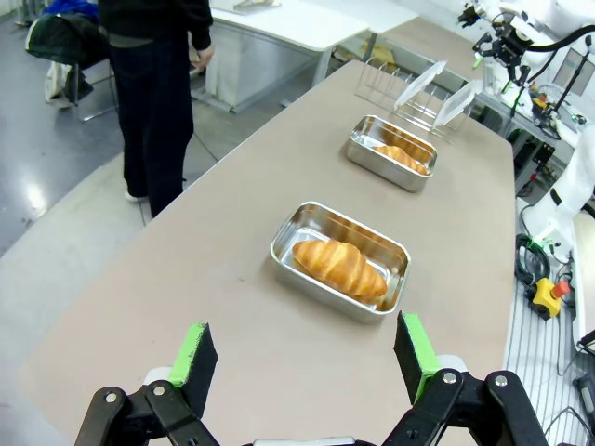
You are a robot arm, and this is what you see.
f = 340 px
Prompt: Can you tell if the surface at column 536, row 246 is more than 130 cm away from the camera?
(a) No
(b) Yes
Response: (a) No

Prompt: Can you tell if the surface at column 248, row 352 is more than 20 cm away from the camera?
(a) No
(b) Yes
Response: (b) Yes

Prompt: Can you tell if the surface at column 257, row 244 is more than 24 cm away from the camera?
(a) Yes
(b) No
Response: (a) Yes

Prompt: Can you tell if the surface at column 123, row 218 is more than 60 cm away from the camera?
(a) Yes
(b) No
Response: (a) Yes

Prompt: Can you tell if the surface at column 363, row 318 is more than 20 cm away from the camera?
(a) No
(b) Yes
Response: (b) Yes

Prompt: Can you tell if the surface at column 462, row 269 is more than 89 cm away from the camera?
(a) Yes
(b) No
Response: (b) No

